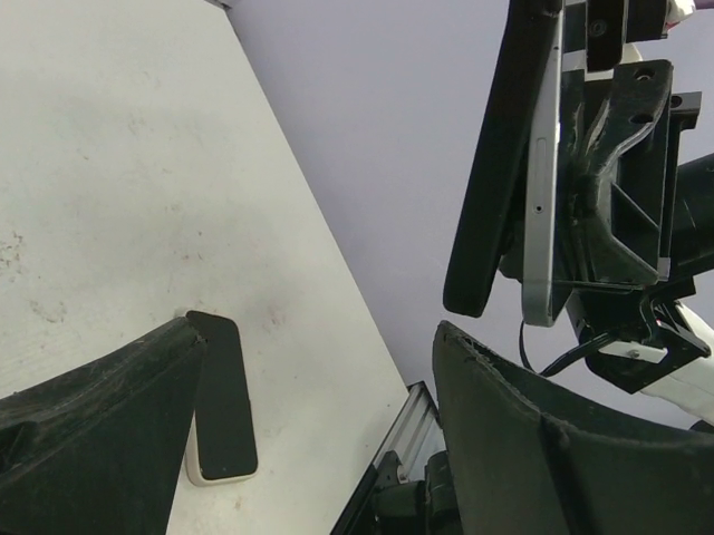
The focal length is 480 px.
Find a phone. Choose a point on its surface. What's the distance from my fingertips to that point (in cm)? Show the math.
Where the fingertips would meet: at (313, 328), depth ≈ 14.9 cm
Phone: at (222, 445), depth ≈ 40.4 cm
Forward = object depth - fingertip depth = 40.4 - 14.9 = 25.5 cm
Right of the fingertips ≈ -8.5 cm
Down from the fingertips ≈ 12.8 cm
Straight-line distance = √(forward² + right² + down²) = √(25.5² + (-8.5)² + 12.8²) = 29.8 cm
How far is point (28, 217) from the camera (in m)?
0.35
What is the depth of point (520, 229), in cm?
13.1
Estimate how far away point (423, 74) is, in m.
0.75
